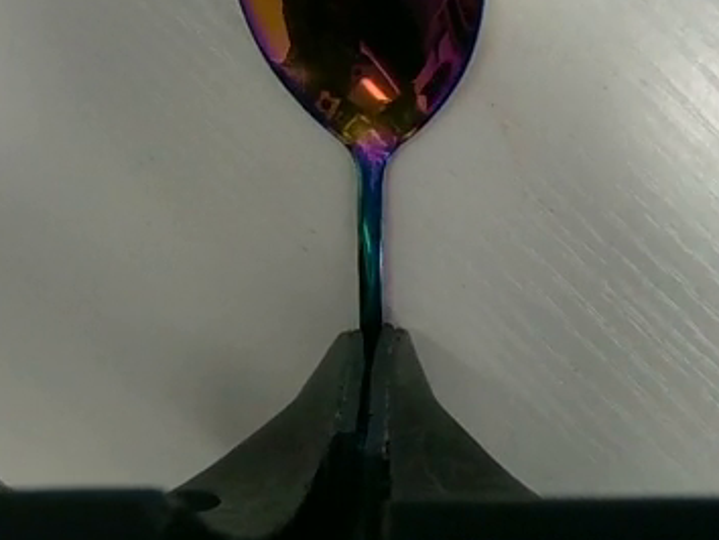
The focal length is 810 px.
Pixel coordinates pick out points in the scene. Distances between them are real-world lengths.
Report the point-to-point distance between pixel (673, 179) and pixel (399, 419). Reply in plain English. About 6.6 centimeters apart.
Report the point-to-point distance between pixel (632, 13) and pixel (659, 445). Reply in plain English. About 7.7 centimeters apart.
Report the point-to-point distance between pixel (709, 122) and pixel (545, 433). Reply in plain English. About 6.2 centimeters apart.
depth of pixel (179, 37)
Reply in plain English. Approximately 13.5 centimeters.
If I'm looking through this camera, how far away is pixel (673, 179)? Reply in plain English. The camera is 13.1 centimeters from pixel (673, 179).
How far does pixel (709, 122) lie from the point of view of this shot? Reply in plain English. 12.8 centimeters or so.
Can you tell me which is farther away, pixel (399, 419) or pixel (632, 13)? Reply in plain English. My answer is pixel (632, 13).
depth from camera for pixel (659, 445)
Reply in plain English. Depth: 14.5 centimeters.
